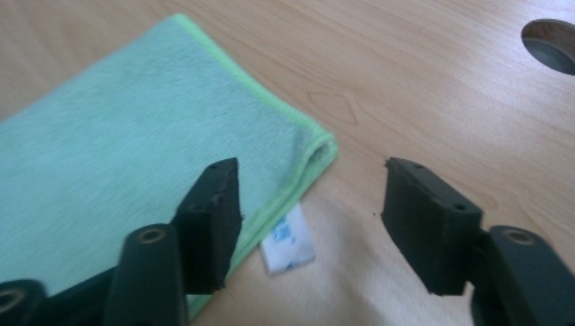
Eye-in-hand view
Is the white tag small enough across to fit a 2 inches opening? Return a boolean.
true
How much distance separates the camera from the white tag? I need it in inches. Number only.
4.9
